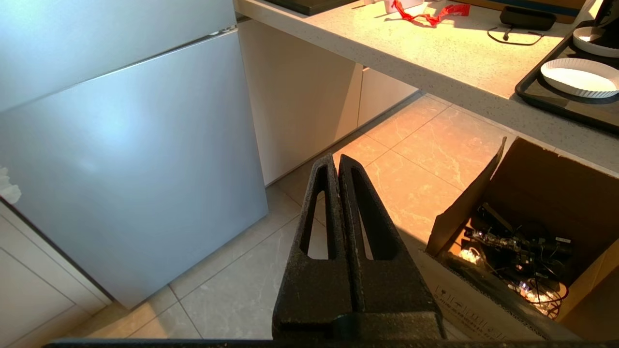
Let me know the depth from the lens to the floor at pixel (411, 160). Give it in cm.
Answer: 163 centimetres
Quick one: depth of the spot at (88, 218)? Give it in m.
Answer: 0.80 metres
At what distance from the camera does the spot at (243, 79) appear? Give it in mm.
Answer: 911 millimetres
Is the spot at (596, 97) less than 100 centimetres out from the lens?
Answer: Yes
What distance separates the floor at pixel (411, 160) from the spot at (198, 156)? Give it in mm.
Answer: 1106 millimetres
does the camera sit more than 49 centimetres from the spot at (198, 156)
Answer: Yes
